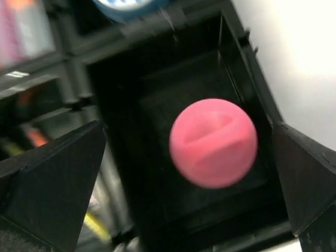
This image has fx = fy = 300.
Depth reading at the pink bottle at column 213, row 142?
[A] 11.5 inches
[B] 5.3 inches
[B] 5.3 inches
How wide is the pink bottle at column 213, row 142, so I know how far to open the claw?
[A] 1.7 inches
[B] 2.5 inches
[A] 1.7 inches
